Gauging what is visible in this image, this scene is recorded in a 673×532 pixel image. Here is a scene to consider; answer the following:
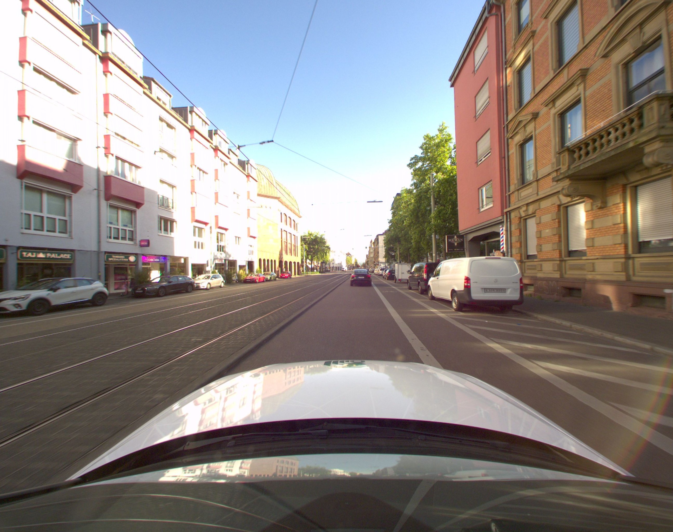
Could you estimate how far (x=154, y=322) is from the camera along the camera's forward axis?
291 inches

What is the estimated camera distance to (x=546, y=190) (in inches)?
420

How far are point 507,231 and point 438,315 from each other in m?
8.54

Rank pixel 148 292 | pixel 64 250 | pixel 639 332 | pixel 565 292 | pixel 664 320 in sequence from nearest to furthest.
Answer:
pixel 639 332, pixel 664 320, pixel 565 292, pixel 64 250, pixel 148 292

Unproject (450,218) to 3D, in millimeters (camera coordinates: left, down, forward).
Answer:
(-10901, -4542, 25080)

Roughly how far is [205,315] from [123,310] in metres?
5.94

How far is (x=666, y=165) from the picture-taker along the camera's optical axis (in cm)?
582

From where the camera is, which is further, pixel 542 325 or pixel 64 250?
pixel 64 250

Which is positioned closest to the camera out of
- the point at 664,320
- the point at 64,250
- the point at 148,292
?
the point at 664,320

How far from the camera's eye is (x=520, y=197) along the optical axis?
12.5 metres

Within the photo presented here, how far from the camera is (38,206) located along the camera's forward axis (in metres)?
13.4

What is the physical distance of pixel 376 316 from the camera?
8028 mm

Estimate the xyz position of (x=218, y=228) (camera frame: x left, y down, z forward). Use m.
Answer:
(14.62, -4.23, 30.09)

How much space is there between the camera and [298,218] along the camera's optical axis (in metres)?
68.9

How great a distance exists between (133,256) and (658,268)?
30716 millimetres

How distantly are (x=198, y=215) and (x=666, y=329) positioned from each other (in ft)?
99.2

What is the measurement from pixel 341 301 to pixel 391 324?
5.01 m

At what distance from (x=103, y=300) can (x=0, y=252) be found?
433cm

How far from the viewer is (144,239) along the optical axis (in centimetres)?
1970

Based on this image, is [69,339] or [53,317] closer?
[69,339]

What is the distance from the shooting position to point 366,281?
20.7m

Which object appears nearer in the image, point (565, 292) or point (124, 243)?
point (565, 292)

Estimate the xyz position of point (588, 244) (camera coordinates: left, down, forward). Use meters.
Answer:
(-8.57, -0.70, 8.73)
